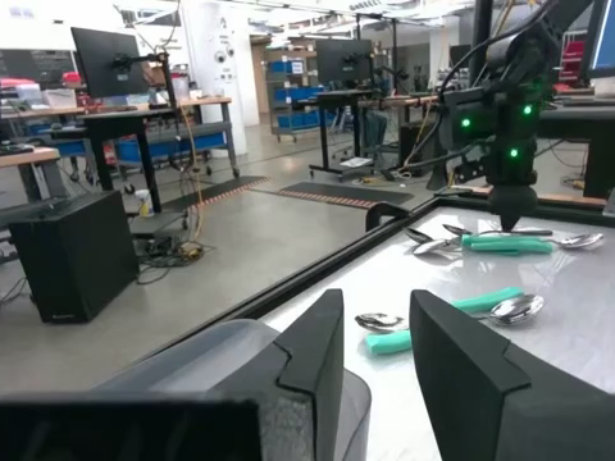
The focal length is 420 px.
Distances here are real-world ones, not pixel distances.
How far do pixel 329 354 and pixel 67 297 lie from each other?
2515 mm

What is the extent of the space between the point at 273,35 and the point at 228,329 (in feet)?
21.065

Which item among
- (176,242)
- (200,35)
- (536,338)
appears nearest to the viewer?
(536,338)

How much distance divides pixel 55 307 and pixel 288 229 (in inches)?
66.22

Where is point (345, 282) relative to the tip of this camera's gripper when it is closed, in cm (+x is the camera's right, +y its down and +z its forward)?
(3.1, 4.7, 42.6)

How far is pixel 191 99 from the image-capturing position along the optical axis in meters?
4.840

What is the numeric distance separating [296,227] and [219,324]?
3017mm

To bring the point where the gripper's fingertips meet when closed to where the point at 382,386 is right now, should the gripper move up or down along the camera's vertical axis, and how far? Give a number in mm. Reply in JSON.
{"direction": "down", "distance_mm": 112}

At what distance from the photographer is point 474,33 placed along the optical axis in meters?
1.091

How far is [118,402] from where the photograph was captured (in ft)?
0.118

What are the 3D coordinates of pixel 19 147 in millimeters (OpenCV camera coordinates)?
(-1662, -479, 2529)

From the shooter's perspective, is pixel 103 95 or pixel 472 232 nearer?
pixel 472 232

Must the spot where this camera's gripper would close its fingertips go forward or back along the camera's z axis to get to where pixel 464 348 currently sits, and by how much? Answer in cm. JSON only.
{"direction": "back", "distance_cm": 3.9}

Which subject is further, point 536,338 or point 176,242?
point 176,242

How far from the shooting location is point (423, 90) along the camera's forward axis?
548.7cm

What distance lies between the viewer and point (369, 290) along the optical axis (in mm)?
509

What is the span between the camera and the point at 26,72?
495.1cm

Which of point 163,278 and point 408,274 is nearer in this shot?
point 408,274

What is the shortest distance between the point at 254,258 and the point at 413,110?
10.967 feet

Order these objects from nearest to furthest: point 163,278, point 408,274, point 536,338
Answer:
point 536,338 < point 408,274 < point 163,278

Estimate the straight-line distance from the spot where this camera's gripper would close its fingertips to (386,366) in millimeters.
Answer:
284

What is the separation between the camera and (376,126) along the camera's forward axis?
16.542 feet

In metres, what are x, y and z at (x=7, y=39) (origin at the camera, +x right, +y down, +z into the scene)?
(-3.254, -2.083, 4.765)

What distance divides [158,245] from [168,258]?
20.2cm

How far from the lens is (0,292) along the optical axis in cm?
273.5

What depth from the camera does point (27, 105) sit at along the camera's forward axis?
5.082m

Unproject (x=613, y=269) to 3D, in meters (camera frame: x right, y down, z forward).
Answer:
(0.384, 0.049, 0.487)
